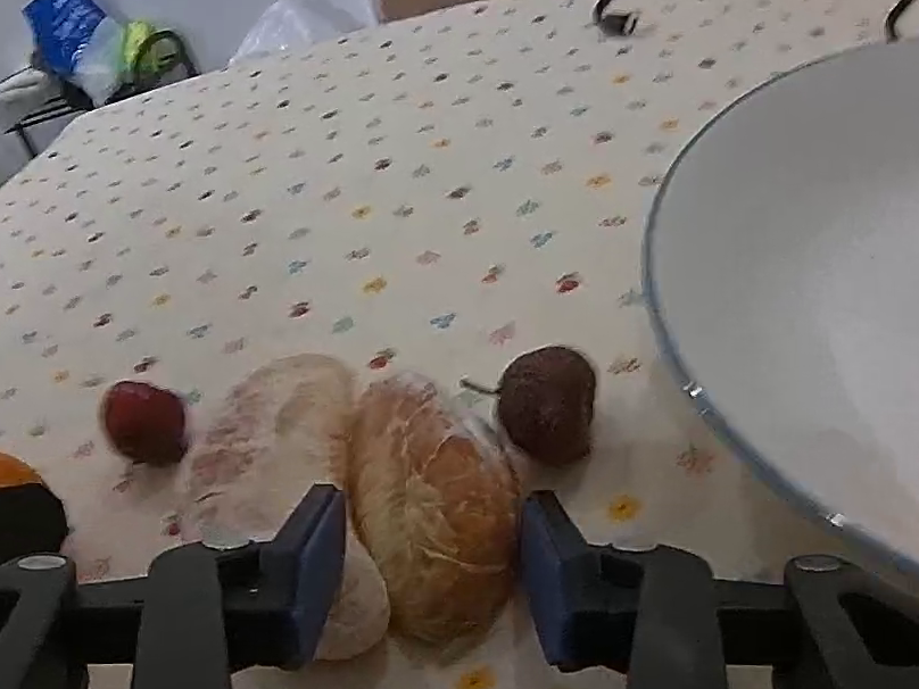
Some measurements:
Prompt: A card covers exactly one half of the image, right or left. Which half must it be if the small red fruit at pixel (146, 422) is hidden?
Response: left

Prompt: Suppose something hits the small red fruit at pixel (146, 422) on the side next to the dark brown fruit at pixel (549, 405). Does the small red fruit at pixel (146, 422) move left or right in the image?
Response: left

